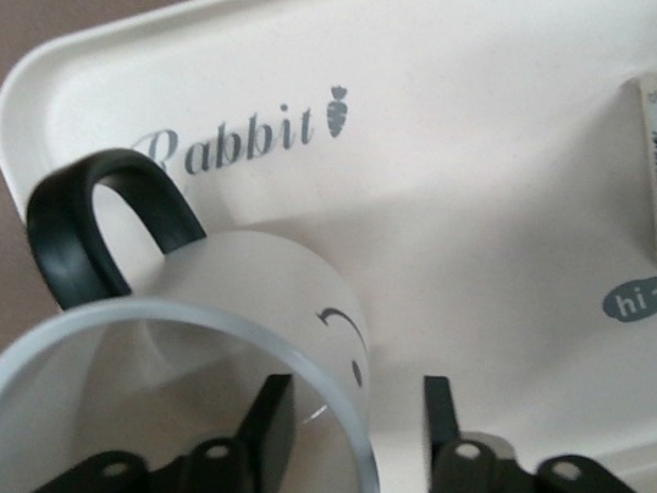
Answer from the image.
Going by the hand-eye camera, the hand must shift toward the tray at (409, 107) up.
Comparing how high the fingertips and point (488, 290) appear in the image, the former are lower.
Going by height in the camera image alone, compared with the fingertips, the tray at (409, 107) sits higher.
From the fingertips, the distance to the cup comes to 3.1 in.
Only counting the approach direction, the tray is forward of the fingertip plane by 1.5 in.
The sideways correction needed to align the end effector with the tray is 0.7 in right.
